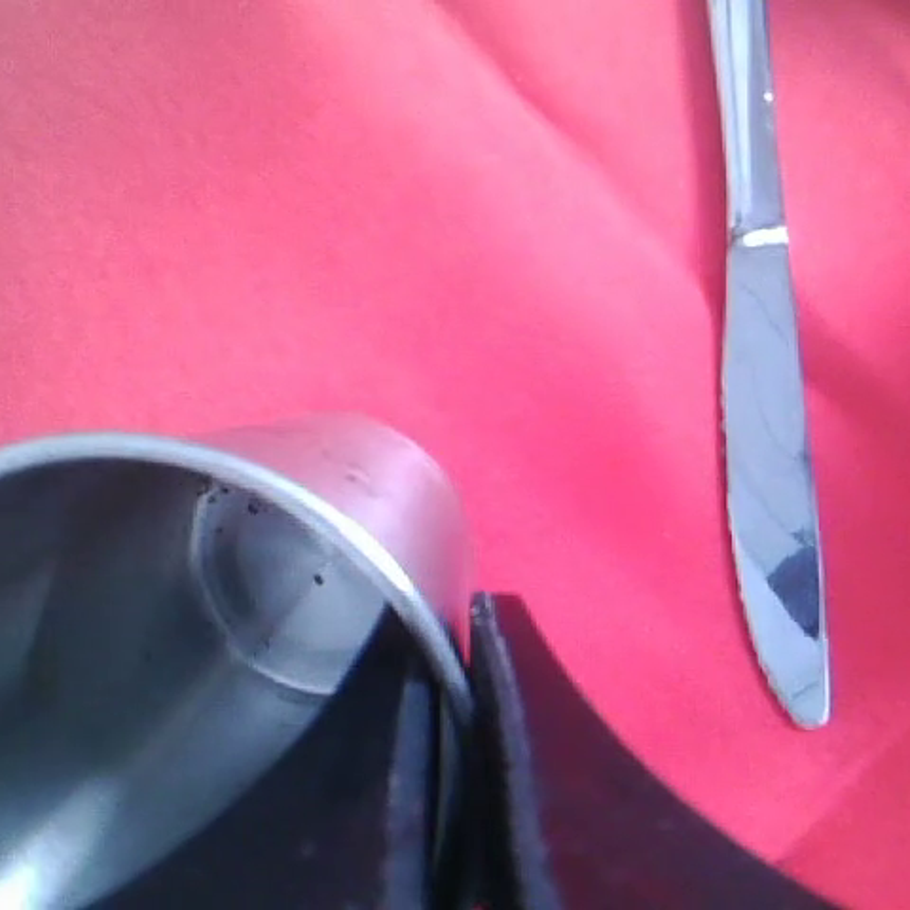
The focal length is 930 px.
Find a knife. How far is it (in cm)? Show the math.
Location: (768, 469)
Edge pixels: (722, 368), (798, 360)
Apparent size = √((798 − 722)² + (368 − 360)²) = 76 px
Physical size ≈ 1.5 cm
Distance from the camera = focal length × physical size / apparent size = 930 × 1.5 / 76 = 18.4 cm
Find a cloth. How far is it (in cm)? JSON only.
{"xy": [162, 217], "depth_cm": 17.4}
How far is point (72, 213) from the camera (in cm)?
17.4
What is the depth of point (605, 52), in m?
0.172
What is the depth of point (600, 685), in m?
0.188
